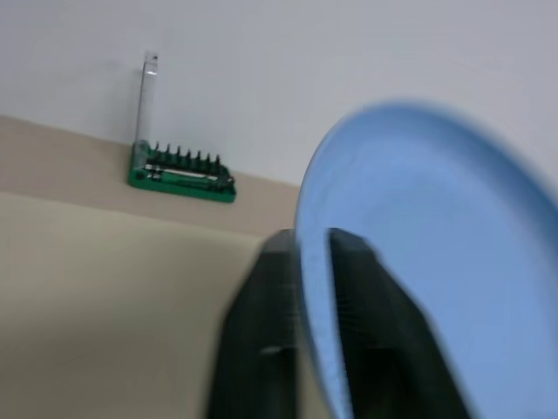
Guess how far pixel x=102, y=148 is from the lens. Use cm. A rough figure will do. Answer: 51
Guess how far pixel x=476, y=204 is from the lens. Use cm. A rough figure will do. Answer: 19
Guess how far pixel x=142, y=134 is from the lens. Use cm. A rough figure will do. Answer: 54
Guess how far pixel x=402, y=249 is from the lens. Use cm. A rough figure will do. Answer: 15
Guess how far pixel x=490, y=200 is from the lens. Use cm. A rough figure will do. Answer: 19
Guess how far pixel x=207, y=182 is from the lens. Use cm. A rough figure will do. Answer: 50
